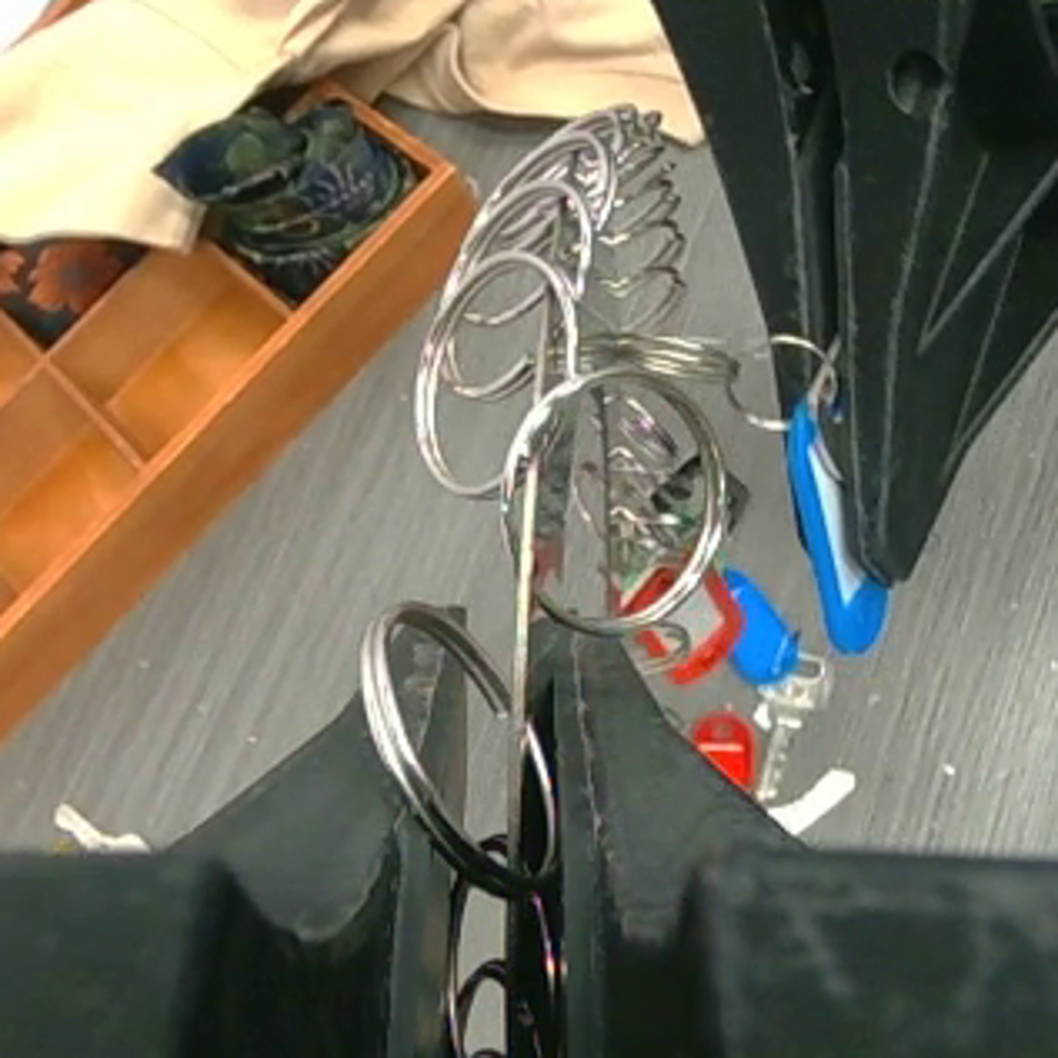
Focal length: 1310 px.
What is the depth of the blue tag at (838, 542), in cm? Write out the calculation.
Actual size ≈ 4.4 cm
Edges: (802, 402), (866, 647)
Size in pixels = √((866 - 802)² + (647 - 402)²) = 253 px
Depth = focal length × actual size / size in pixels = 1310 × 4.4 / 253 = 22.8 cm
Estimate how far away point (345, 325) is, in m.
0.54
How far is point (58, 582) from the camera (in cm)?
50.9
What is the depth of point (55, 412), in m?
0.57
